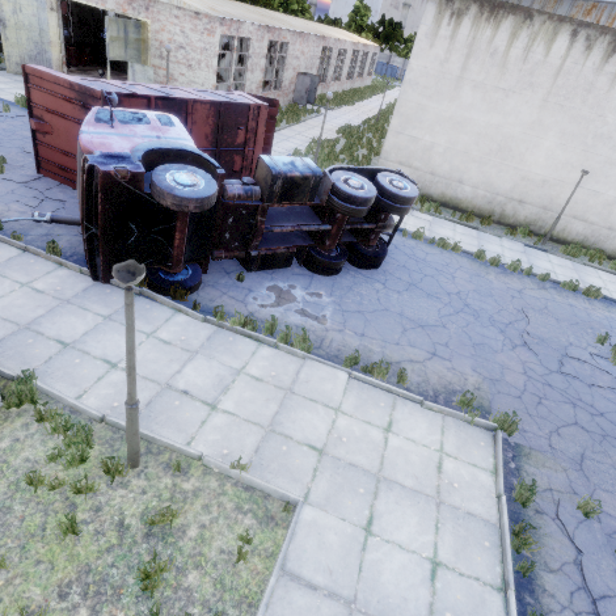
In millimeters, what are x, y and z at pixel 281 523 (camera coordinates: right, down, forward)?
(-370, 3025, 5948)

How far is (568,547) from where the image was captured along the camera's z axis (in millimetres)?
6567

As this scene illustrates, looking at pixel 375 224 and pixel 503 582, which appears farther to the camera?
pixel 375 224

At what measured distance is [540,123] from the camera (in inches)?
666

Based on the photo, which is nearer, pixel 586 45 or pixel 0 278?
pixel 0 278

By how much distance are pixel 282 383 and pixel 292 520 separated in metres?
2.75

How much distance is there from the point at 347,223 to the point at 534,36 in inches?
456

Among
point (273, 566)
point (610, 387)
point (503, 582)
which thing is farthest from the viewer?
point (610, 387)

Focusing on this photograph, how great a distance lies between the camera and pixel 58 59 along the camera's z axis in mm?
23342

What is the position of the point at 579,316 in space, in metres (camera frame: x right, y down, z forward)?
(8.75, 0.27, 13.31)

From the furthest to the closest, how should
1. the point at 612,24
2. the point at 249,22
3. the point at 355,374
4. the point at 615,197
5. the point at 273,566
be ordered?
the point at 249,22 > the point at 615,197 > the point at 612,24 > the point at 355,374 > the point at 273,566

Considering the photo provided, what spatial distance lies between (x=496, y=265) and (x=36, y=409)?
14302mm

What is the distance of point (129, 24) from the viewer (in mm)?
20083

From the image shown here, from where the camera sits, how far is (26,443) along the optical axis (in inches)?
242

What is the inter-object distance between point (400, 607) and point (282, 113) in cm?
2781

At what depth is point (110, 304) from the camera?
29.5 ft

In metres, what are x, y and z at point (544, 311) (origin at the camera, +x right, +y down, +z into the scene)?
(7.47, 0.10, 13.08)

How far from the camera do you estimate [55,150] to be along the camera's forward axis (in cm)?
1248

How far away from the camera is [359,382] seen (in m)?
8.65

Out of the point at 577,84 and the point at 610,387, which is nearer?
the point at 610,387

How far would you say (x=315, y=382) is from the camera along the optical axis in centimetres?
830

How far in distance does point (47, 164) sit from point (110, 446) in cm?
1048

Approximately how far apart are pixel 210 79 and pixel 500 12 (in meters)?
13.7
